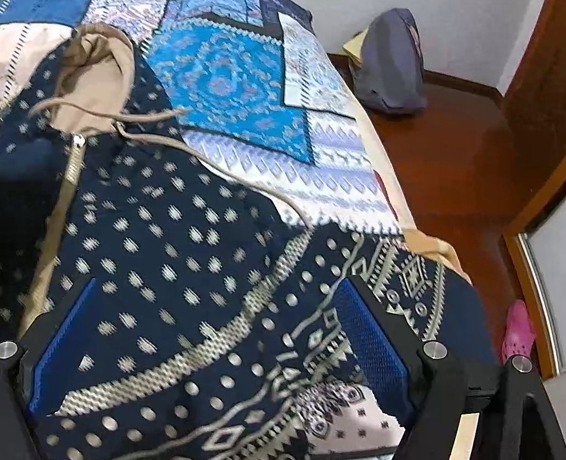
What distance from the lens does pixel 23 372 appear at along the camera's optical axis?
5.8 centimetres

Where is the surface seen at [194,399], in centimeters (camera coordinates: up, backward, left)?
(-11.5, -20.2, 5.4)

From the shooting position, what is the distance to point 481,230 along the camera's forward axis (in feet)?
3.55

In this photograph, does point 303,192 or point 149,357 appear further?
point 303,192

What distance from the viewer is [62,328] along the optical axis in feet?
0.25

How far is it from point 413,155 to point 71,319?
131.9 centimetres

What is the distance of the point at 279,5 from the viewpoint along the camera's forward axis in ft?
1.97

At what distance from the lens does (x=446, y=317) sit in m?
0.28

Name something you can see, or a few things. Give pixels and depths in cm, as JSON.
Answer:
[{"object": "grey-blue bag", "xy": [392, 65], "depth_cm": 122.3}]

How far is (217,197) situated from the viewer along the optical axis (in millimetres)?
298

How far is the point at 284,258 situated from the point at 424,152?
117.3 centimetres

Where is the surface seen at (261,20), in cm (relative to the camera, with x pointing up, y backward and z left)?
(37.4, -52.6, 2.4)

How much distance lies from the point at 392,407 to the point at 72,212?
277mm

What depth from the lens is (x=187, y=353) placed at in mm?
221

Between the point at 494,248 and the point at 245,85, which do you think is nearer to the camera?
the point at 245,85

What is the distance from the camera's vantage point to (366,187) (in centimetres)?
40.0

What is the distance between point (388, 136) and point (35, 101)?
4.001 feet
